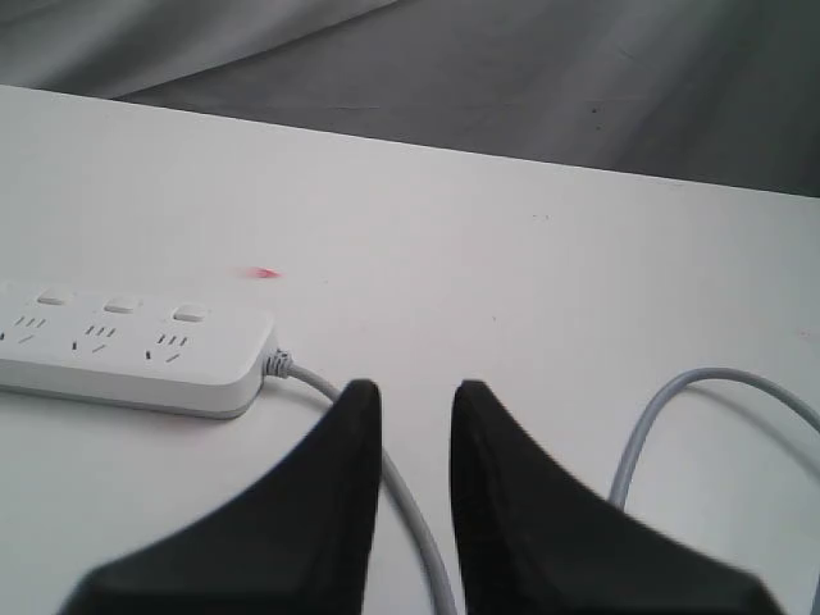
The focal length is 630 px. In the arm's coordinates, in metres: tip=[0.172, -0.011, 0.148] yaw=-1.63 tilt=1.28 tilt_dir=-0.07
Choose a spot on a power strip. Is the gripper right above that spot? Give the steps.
Power strip: at (167, 355)
Going straight down, the gripper lands: below the picture
Gap right in the picture ≈ -0.127 m
Gap up in the picture ≈ 0.180 m
Picture right, in the arm's axes = (cos(yaw), sin(yaw)) = (cos(-1.63), sin(-1.63)) = (-0.059, -0.998)
Picture up, in the arm's axes = (-sin(yaw), cos(yaw)) = (0.998, -0.059)
Move = gap right × picture right + gap up × picture up = -0.127 × (-0.059, -0.998) + 0.180 × (0.998, -0.059) = (0.187, 0.116) m
New position = tip + move = (0.172, -0.011) + (0.187, 0.116) = (0.359, 0.105) m
Length of the move = √(0.187² + 0.116²) = 0.220 m
Lined up (within 0.02 m)? 0.220 ≥ 0.02, so no
